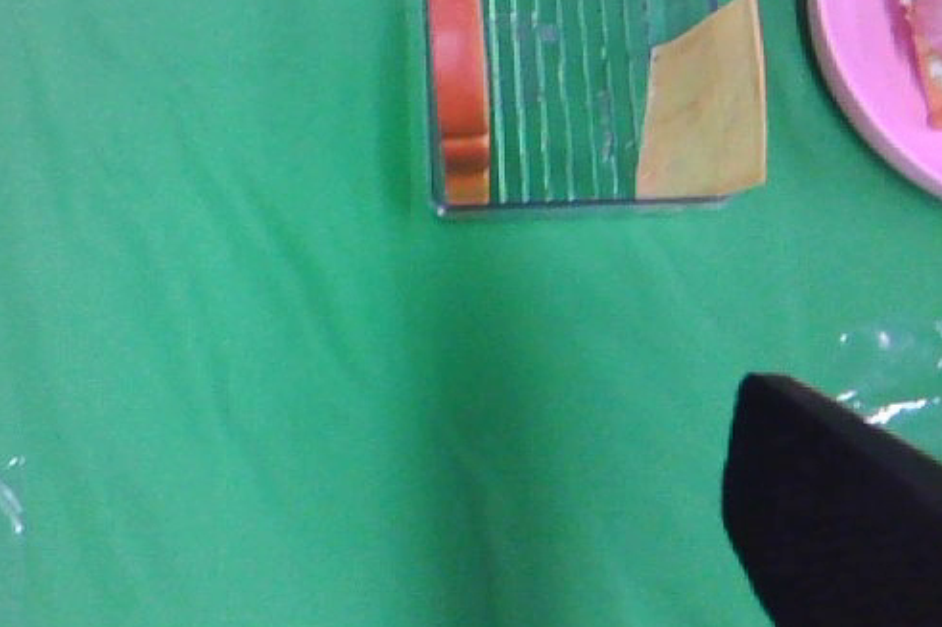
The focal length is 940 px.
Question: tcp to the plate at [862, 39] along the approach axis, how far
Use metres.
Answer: about 0.362 metres

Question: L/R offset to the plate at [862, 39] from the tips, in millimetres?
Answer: 260 millimetres to the right

